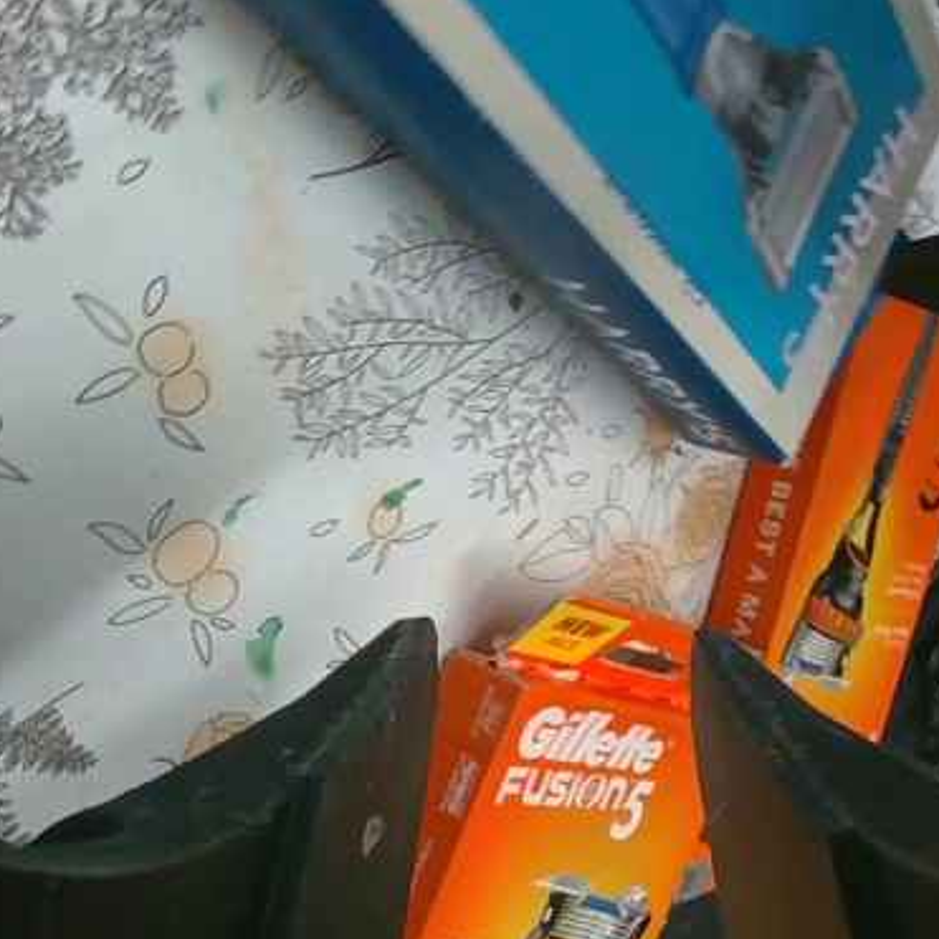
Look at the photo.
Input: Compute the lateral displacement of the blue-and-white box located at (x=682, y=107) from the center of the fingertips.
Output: Right by 2.2 centimeters.
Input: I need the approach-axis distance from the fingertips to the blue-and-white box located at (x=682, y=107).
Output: 10.0 centimeters.
